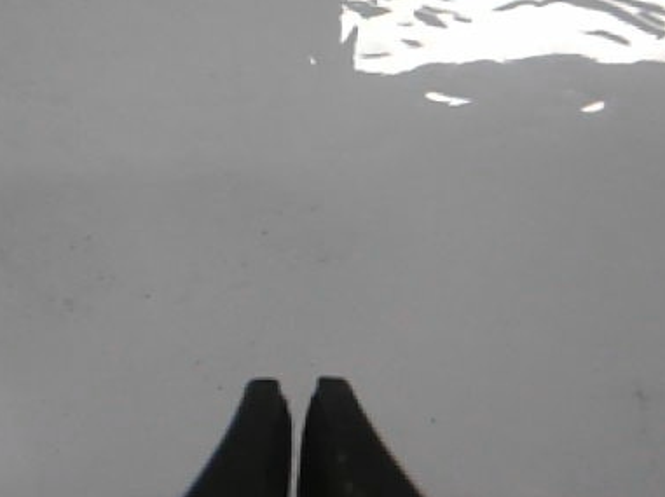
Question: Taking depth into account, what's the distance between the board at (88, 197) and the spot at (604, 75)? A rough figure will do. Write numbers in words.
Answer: Eleven centimetres

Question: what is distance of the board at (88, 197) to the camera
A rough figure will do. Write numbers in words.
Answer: Eighteen centimetres

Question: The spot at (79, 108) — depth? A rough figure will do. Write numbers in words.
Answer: Eighteen centimetres

